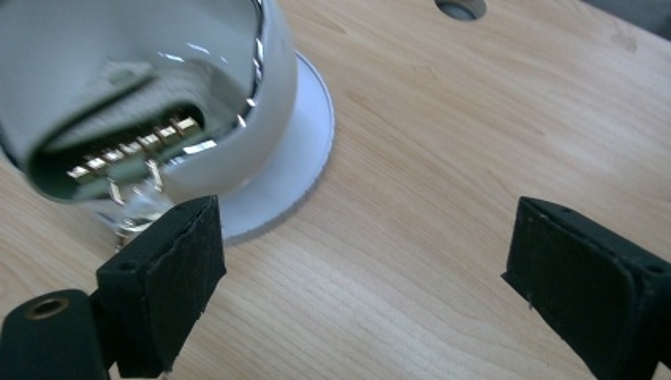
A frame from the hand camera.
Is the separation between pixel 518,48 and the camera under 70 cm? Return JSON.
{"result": true}
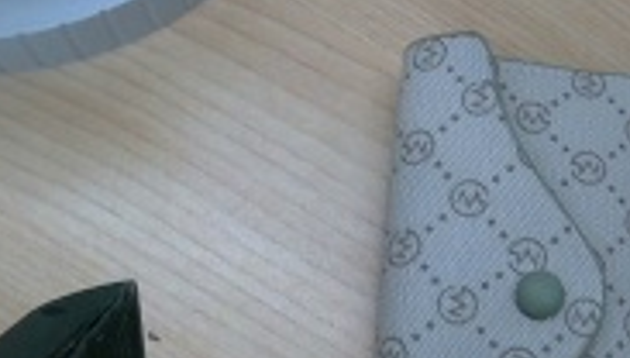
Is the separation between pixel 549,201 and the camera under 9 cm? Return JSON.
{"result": false}
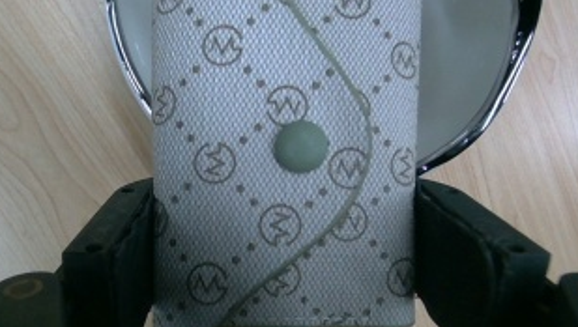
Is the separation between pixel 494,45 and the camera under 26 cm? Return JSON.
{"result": true}
